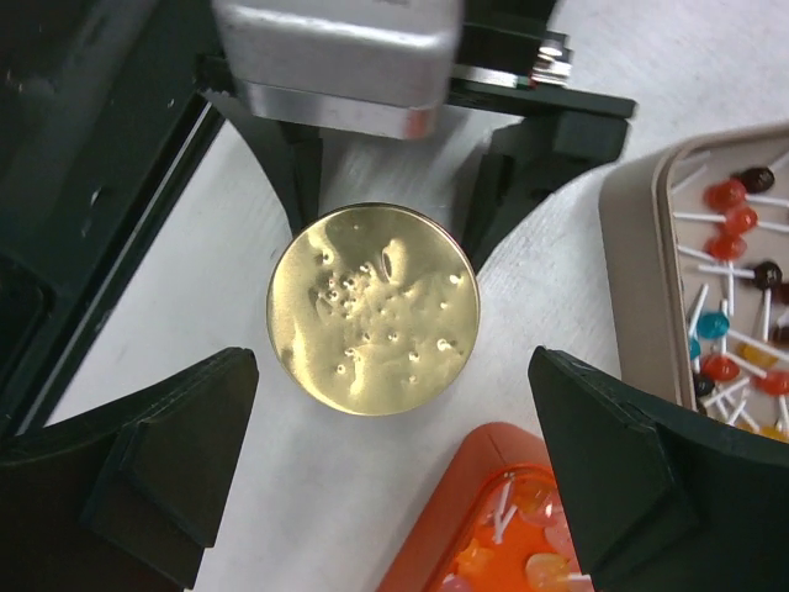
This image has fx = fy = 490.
Question: Tool tip moves 20 millimeters along its heading. Still short of the gold lid afterwards?
Answer: Yes

Question: Does the extended centerline of the gripper come within 8.2 millimeters of the gold lid?
Answer: No

